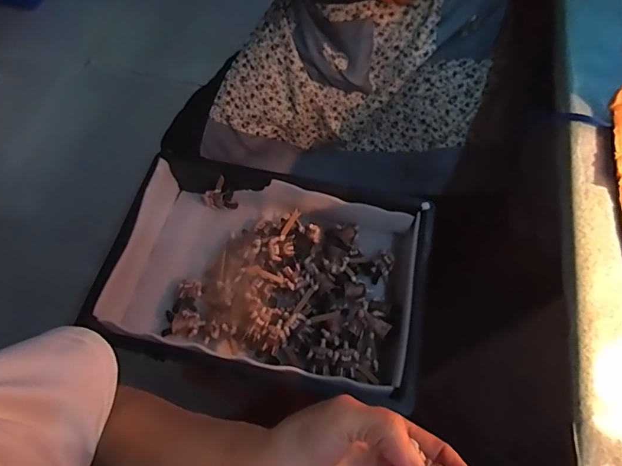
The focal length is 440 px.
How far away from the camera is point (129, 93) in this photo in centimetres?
146.3

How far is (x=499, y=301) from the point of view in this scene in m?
0.708

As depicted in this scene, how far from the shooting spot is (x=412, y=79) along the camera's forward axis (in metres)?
0.730

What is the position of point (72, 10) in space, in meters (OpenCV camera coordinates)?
(-0.903, -0.841, 1.637)

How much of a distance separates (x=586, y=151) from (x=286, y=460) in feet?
1.314

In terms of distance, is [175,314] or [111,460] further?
[175,314]

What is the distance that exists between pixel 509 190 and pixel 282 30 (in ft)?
1.484

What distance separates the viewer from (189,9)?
152.0 cm

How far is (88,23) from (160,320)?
1.441 meters

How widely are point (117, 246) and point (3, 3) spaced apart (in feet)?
5.603

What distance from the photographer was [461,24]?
66.7 centimetres

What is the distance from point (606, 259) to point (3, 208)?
1484 millimetres

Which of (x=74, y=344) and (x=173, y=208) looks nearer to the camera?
(x=74, y=344)

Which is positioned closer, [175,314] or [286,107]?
[175,314]

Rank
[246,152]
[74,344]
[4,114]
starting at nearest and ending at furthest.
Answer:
[74,344], [246,152], [4,114]

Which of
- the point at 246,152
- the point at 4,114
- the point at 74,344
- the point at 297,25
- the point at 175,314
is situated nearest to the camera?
the point at 74,344

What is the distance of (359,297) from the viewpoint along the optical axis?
66.6cm

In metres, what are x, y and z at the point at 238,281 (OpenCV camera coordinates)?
(-0.113, 0.075, 0.675)

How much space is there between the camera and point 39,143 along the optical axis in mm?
1396

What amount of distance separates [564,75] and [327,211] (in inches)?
14.05

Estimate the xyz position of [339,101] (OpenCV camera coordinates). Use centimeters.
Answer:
(5.0, -23.0, 76.4)

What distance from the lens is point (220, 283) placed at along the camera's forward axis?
660 millimetres

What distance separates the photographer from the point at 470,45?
70.1cm
